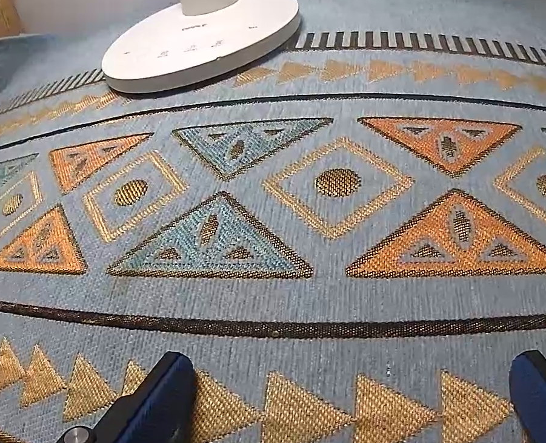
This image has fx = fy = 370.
- How far off is the spot at (428, 428) from whoever took this picture? Use a full sentence.
- The z-distance from the camera to the spot at (428, 428) is 0.089 m.
- Depth to the spot at (263, 177), please. Use a full sentence.
- The distance between the lens and the spot at (263, 177) is 0.161 m.
- Find the distance between the spot at (428, 428) and the spot at (250, 212). Use a full sentence.
- The spot at (428, 428) and the spot at (250, 212) are 0.103 m apart.
- How far back from the lens is the spot at (250, 212)? Use a full sentence.
- The range from the camera to the spot at (250, 212) is 0.151 m.
- Please tell me the depth of the spot at (370, 371) as seen from the camera. Use a full sentence.
- The camera sees the spot at (370, 371) at a depth of 0.104 m.
